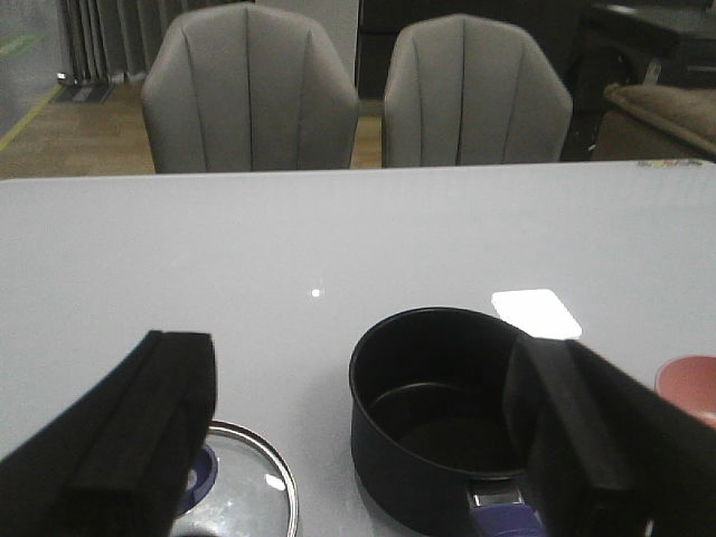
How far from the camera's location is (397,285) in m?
0.659

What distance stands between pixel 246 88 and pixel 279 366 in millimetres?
905

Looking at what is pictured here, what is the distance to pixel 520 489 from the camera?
0.345 m

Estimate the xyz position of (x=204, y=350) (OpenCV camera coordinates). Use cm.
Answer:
(-2.8, 1.9, 9.8)

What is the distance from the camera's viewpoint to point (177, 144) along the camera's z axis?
120.1cm

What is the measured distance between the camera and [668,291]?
0.685 meters

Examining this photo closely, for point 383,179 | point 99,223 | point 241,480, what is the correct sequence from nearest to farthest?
point 241,480 < point 99,223 < point 383,179

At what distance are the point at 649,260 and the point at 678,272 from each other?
0.038 m

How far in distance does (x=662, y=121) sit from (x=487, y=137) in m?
0.595

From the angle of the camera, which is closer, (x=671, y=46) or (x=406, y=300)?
(x=406, y=300)

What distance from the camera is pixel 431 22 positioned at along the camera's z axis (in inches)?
52.02

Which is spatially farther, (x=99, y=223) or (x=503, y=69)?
(x=503, y=69)

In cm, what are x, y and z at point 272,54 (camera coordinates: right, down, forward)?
(-19.8, -43.3, 125.9)

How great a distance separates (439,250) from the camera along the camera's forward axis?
0.734 metres

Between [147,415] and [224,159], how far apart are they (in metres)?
1.282

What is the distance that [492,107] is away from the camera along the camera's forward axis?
4.466 ft

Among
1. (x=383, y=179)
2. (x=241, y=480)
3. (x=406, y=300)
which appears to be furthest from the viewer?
(x=383, y=179)

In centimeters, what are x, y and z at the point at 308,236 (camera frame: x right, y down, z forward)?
(-6.9, -0.9, 74.3)

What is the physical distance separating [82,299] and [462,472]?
17.99 inches

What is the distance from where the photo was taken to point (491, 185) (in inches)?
36.05

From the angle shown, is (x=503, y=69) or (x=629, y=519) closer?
(x=629, y=519)

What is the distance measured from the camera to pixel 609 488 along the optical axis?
0.242 ft
